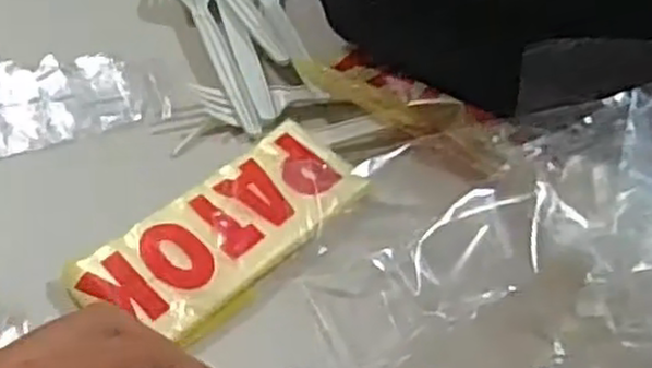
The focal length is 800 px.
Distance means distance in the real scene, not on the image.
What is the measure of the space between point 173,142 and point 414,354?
0.487 feet

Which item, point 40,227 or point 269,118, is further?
point 269,118

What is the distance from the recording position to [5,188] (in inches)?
14.04

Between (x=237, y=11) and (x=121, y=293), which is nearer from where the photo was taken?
(x=121, y=293)

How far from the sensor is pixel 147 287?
311mm

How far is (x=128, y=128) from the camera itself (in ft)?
1.267

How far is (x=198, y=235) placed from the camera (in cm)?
33.0

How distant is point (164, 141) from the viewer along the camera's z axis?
0.382 meters

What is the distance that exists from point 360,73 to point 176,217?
0.394 feet

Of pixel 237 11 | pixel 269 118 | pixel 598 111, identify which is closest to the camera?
pixel 598 111

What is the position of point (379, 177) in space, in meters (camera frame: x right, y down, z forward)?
(0.023, -0.003, 0.370)

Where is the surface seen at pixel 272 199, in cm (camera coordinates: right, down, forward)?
(-2.4, 0.6, 34.5)

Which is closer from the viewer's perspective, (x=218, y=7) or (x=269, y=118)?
(x=269, y=118)

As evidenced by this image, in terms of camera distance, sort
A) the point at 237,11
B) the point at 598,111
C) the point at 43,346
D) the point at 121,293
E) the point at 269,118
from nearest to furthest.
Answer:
the point at 43,346 → the point at 121,293 → the point at 598,111 → the point at 269,118 → the point at 237,11

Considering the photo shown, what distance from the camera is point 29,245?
1.106 feet

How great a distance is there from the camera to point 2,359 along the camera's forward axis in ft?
0.721

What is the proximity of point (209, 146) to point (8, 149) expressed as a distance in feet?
0.321

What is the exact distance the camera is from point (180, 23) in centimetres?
43.5

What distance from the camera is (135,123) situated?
38.8cm

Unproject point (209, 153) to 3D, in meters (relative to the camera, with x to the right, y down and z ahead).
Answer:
(-0.056, -0.014, 0.378)

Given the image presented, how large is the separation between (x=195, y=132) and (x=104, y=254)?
0.085 m

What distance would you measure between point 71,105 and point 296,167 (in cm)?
12.4

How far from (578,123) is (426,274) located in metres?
0.088
